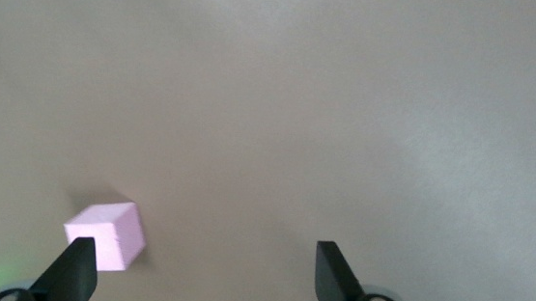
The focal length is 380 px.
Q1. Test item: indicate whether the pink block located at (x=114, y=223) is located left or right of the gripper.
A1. left

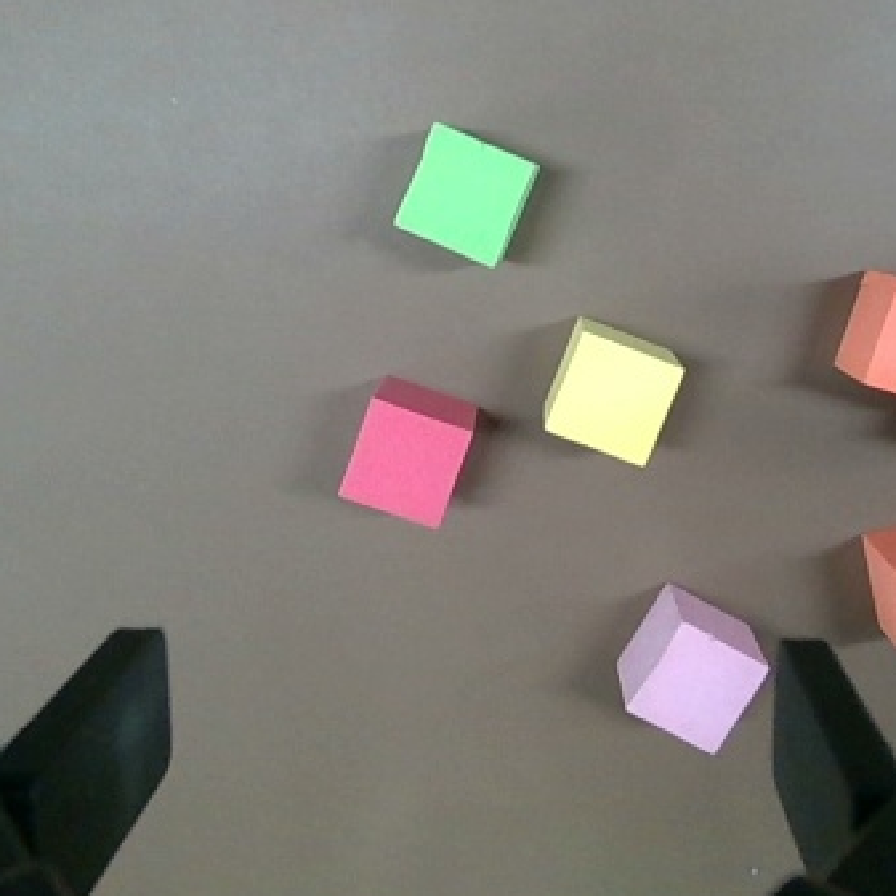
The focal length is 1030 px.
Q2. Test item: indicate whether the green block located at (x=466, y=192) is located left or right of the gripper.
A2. left

